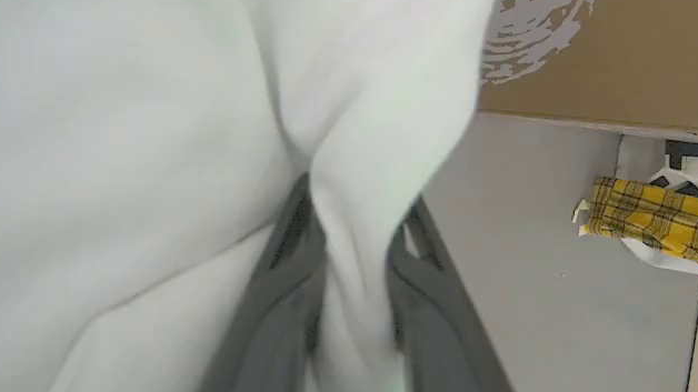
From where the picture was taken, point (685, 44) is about 19.2 inches away.
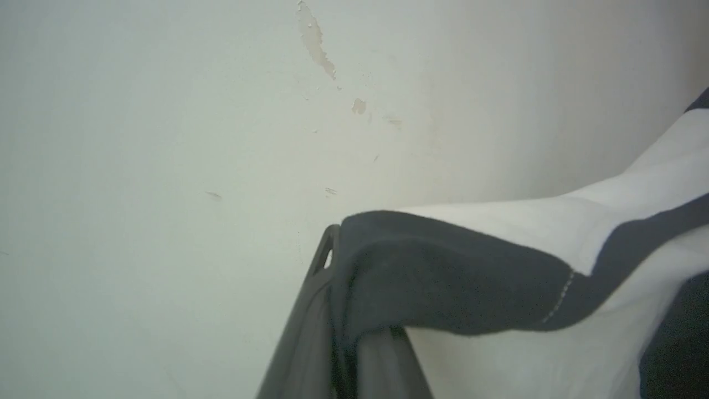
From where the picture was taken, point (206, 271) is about 11.5 inches away.
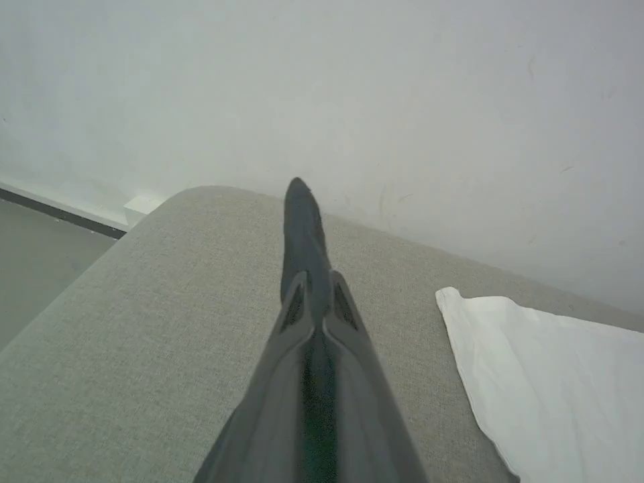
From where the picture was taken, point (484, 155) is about 18.9 inches away.
